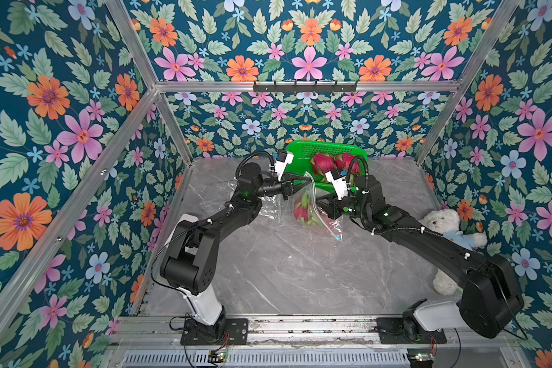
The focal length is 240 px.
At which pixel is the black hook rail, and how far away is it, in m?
(295, 89), 0.929 m
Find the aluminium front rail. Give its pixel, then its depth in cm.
(137, 342), 74.1 cm
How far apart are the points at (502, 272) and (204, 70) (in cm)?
102.5
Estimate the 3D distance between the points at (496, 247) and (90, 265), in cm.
126.6
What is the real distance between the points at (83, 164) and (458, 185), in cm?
129.8
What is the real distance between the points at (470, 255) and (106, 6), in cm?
115.1
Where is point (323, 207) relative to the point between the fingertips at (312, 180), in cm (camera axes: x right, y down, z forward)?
3.3, 8.3, -1.1
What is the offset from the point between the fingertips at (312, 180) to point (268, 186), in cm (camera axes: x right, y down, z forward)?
-13.6, 1.9, -3.6
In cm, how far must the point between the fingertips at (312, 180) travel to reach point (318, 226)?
14.7
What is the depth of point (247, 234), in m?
0.962
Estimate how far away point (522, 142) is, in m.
0.716
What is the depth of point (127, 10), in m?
0.763
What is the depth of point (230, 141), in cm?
117.2
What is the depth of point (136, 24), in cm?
79.4
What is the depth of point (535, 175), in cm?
68.3
